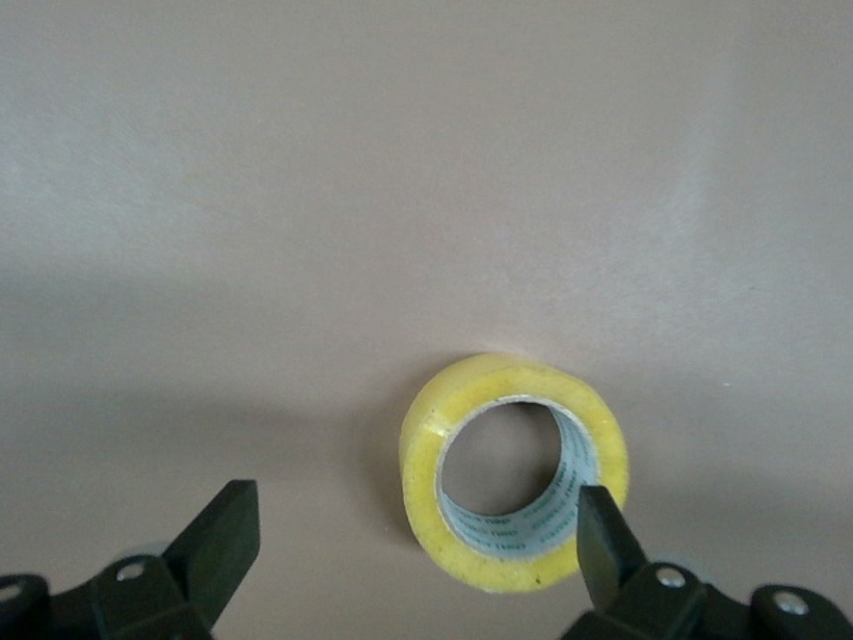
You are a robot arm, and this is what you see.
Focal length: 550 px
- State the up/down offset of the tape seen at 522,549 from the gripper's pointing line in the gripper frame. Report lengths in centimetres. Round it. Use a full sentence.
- In the wrist camera image, the vertical offset of the tape seen at 522,549 from the gripper's pointing line is 7 cm down.
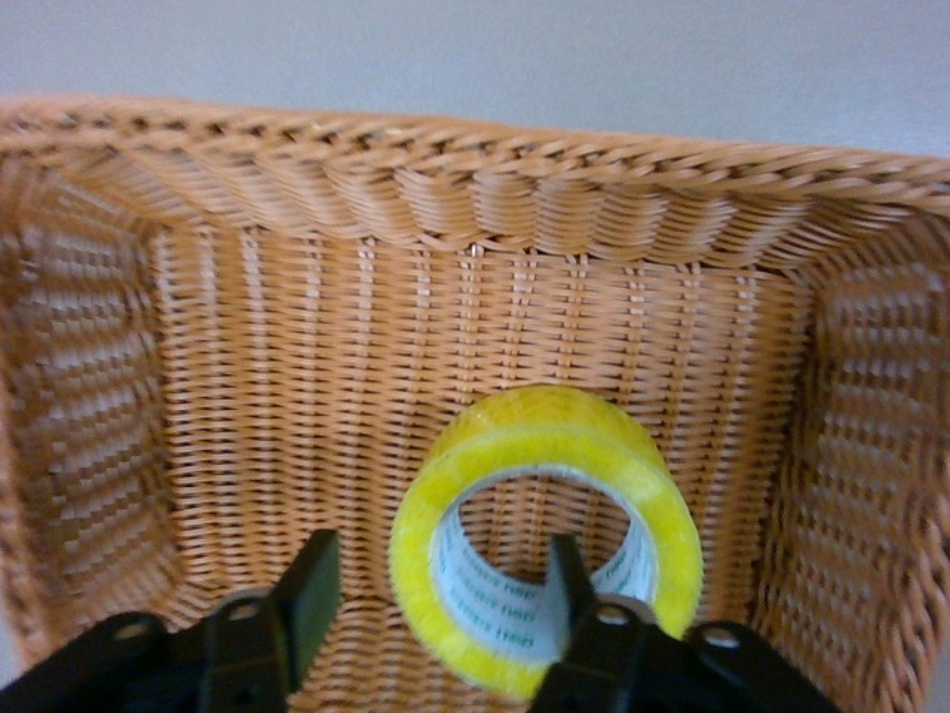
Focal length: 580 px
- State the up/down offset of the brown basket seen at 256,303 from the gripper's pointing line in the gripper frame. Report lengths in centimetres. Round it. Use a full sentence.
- In the wrist camera image, the vertical offset of the brown basket seen at 256,303 from the gripper's pointing line is 8 cm up.
